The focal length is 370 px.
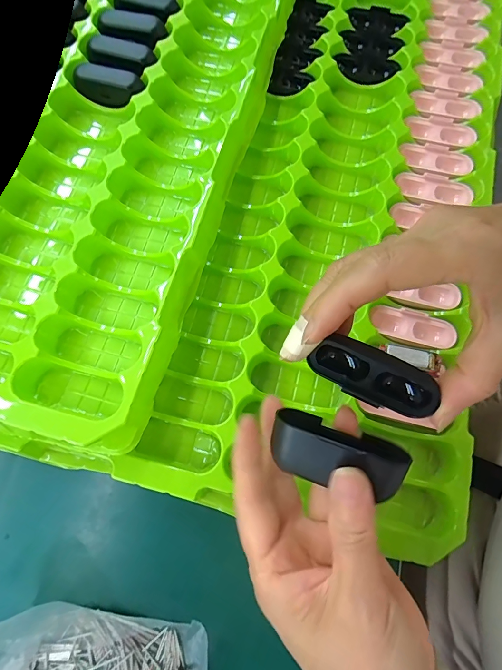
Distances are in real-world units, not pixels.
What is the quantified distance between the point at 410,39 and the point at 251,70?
6.46 inches

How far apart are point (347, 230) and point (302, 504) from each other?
218mm

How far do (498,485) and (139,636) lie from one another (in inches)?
10.82

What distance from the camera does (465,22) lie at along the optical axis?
1.169 ft

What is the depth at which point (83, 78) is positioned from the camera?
30.1 cm

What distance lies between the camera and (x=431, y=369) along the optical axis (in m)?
0.17

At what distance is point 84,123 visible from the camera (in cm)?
32.1

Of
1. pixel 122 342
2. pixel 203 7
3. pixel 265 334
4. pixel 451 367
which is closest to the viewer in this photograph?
pixel 451 367

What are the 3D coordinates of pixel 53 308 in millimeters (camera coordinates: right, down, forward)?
(-131, -18, 243)

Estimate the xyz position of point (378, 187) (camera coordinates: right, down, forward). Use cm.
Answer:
(10.4, -12.0, 29.8)

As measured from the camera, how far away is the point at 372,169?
319 mm

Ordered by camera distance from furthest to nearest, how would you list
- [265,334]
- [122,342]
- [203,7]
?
[203,7] → [265,334] → [122,342]

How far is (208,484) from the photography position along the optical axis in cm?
23.0

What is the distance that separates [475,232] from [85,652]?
0.32 m

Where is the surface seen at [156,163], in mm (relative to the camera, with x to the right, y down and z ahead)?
(-79, -143, 306)

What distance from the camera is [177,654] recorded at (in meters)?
0.23

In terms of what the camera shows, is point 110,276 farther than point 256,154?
No

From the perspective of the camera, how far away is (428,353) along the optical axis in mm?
173

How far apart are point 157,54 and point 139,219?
0.510 feet

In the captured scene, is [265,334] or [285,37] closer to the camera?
[265,334]

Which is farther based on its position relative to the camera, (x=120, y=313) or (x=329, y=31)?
(x=329, y=31)

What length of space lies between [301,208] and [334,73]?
0.15 m

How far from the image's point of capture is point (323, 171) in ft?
1.09
